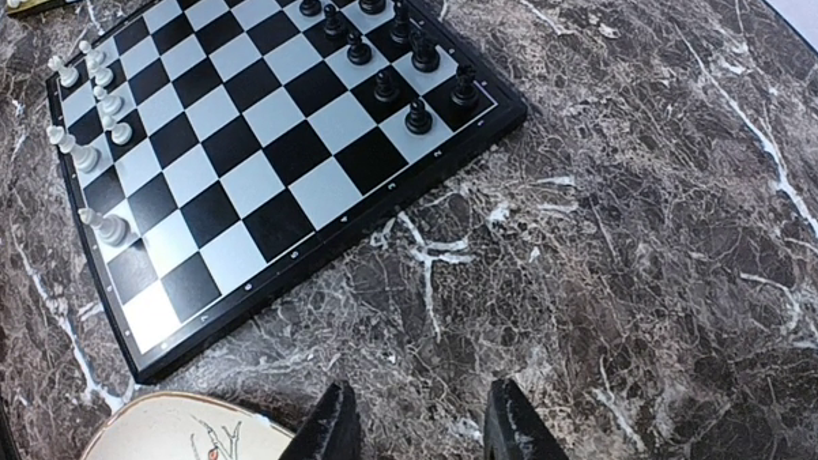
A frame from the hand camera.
(1) how far from the white pawn at (110, 227) are the gripper tips right now
Roughly is fine.
Solution: Distance from the fingertips to the white pawn at (110, 227): 24 cm.
(2) Looking at the image, how far left or right of the fingertips is the board at (264, 157)? Roughly is fine.
Solution: The left-right offset of the board at (264, 157) with respect to the end effector is 9 cm left.
(3) What's the range from the camera to the board at (264, 157)? Roughly is fine.
Solution: In this image, the depth of the board at (264, 157) is roughly 27 cm.
